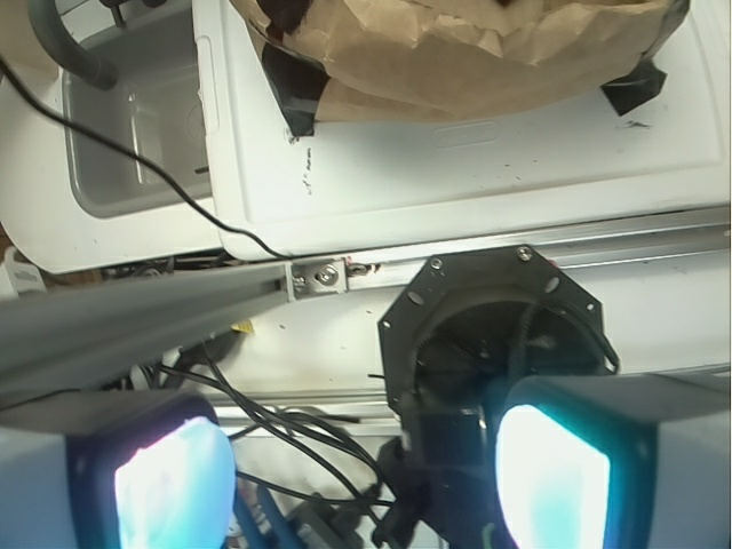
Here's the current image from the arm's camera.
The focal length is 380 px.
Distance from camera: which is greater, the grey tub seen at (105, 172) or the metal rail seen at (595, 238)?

The grey tub sits farther back.

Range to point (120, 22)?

Looks like 33.7 cm.

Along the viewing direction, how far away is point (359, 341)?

The camera is 32.8 cm from point (359, 341).

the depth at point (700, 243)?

About 25.2 cm.

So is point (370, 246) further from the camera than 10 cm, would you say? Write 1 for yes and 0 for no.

1

